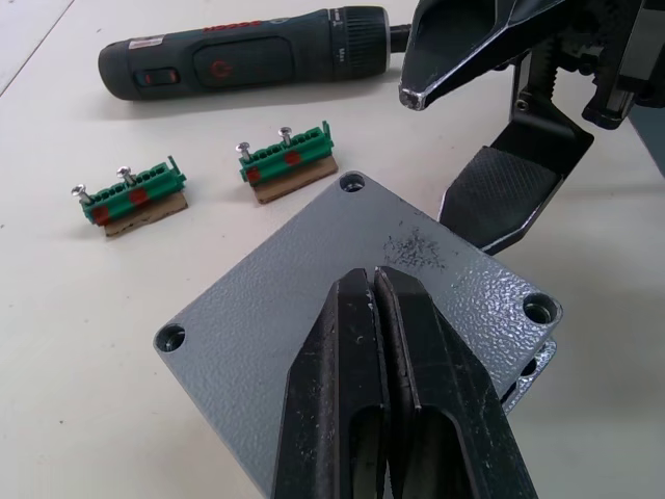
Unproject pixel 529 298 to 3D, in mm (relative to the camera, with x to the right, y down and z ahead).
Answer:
(50, 13, 104)

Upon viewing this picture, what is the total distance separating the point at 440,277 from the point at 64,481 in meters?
0.145

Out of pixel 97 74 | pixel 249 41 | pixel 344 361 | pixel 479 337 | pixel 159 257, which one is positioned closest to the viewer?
pixel 344 361

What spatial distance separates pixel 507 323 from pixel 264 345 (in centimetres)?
6.0

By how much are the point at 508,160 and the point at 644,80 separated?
43 mm

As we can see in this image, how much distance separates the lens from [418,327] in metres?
0.072

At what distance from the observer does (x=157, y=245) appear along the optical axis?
0.639 feet

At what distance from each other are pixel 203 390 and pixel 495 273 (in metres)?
0.080

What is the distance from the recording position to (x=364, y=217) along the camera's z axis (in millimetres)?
125

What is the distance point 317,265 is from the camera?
0.116 meters

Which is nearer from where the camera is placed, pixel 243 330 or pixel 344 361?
pixel 344 361

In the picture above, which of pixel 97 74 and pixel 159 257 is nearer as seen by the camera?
pixel 159 257

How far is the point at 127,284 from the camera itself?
18.4 centimetres

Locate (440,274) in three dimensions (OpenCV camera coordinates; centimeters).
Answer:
(2.9, 0.7, 11.1)

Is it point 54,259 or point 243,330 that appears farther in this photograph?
point 54,259

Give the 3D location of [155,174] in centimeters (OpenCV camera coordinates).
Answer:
(-8.8, -3.6, 20.1)

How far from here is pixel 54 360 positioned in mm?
165

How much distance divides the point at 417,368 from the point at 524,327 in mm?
50

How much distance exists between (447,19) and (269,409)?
0.102 m

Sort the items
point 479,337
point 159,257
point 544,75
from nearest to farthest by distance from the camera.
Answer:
point 479,337
point 544,75
point 159,257

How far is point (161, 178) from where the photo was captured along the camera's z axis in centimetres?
19.9

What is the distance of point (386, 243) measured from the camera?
4.66 inches

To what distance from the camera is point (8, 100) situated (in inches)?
10.79
